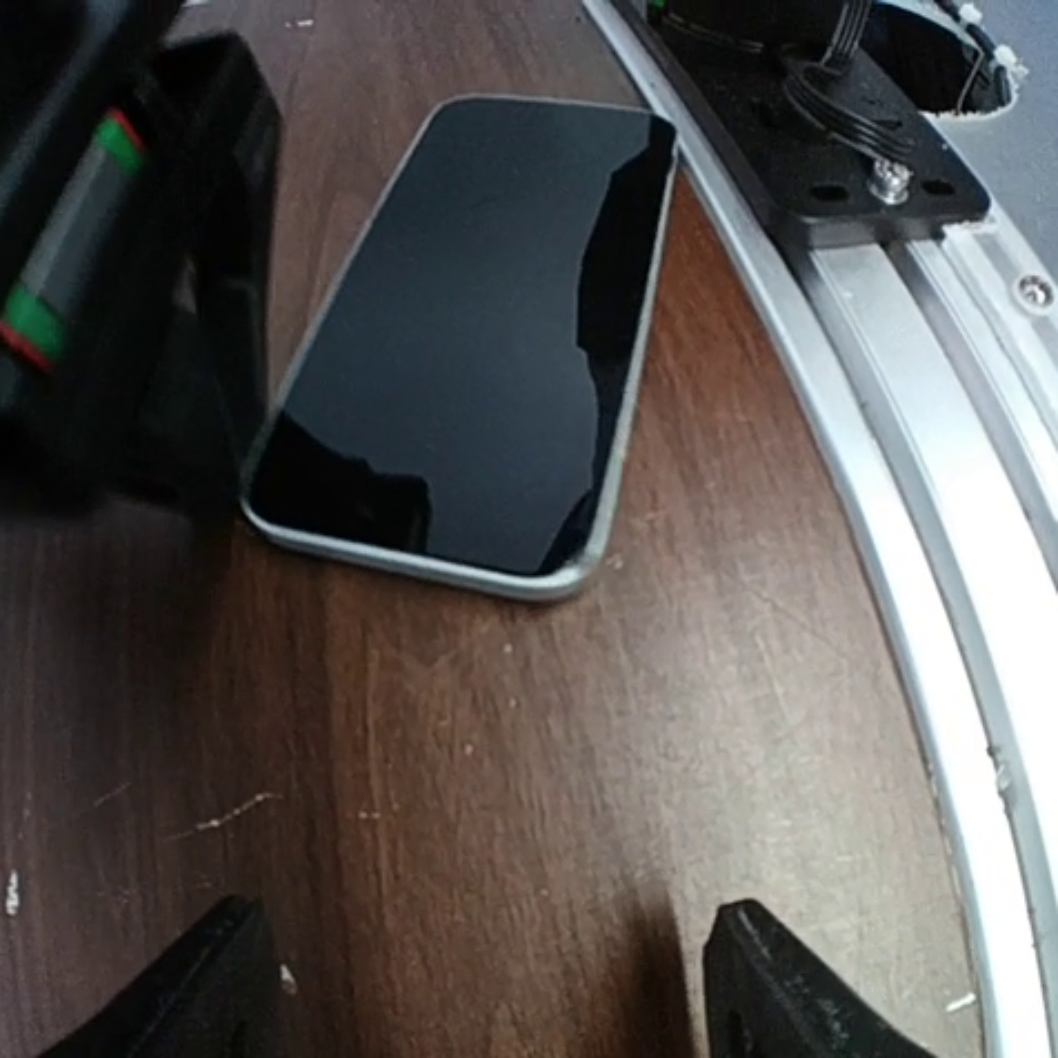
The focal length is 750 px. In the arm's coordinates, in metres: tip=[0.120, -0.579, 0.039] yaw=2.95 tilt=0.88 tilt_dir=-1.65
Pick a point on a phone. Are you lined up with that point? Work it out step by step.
Phone: at (445, 434)
Going straight down, the gripper lands at: (508, 935)
Gap right in the picture ~ -0.012 m
Gap up in the picture ~ 0.092 m
Picture right, in the arm's axes = (cos(yaw), sin(yaw)) = (cos(2.95), sin(2.95)) = (-0.982, 0.190)
Picture up, in the arm's axes = (-sin(yaw), cos(yaw)) = (-0.190, -0.982)
Move = gap right * picture right + gap up * picture up = -0.012 * (-0.982, 0.190) + 0.092 * (-0.190, -0.982) = (-0.006, -0.093) m
New position = tip + move = (0.120, -0.579) + (-0.006, -0.093) = (0.114, -0.672) m
Distance to move = sqrt((-0.006)**2 + (-0.093)**2) = 0.093 m
Lined up (within 0.02 m)? 0.093 >= 0.02, so no
